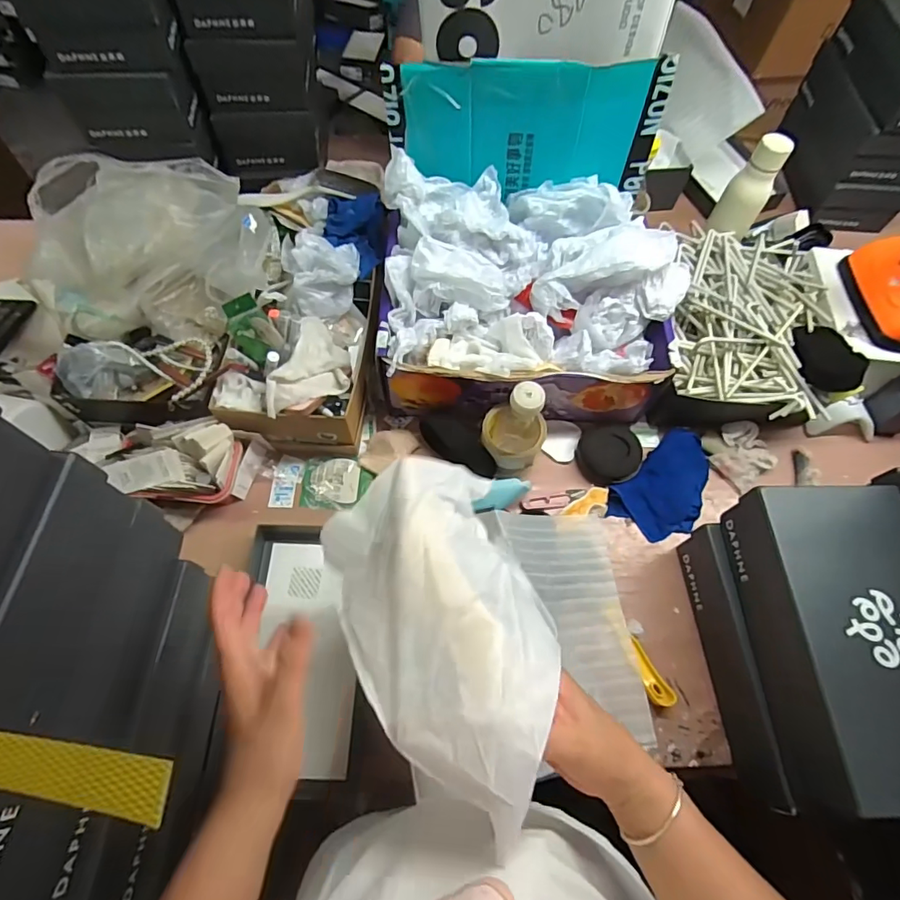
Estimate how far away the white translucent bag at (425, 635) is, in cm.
38.1
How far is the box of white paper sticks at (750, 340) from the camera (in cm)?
77.4
